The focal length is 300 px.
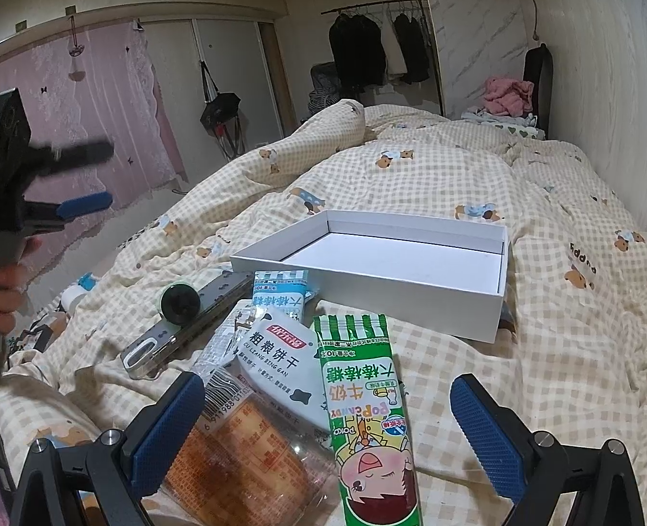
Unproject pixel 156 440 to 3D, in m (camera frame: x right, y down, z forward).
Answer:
(-0.048, 0.049, 0.064)

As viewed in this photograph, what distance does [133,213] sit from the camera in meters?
1.433

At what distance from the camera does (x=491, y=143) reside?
2.672 ft

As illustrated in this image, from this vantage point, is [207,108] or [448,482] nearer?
[448,482]

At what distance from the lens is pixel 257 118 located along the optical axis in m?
2.317

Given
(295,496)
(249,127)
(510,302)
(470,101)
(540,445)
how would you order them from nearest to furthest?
(540,445) → (295,496) → (510,302) → (470,101) → (249,127)

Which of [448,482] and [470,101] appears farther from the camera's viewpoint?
[470,101]

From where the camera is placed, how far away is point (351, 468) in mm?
108

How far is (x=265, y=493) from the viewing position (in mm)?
91

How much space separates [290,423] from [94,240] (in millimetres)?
1634

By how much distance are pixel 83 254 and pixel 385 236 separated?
1.531 metres

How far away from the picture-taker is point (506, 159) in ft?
2.427

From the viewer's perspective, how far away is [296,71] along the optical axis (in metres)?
2.504

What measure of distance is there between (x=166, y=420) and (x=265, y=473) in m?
0.051

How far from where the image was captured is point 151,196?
151.7 centimetres

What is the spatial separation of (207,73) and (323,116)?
1478 mm

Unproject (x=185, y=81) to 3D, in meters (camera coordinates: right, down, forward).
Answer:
(-0.929, -1.256, 1.587)

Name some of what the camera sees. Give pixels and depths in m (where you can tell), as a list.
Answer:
- white biscuit packet (280, 364): 0.147 m
- green candy packet (366, 436): 0.118 m
- white open box (385, 268)
- blue candy packet (280, 291): 0.214 m
- checked quilt (564, 345): 0.183 m
- green tube (181, 301): 0.216 m
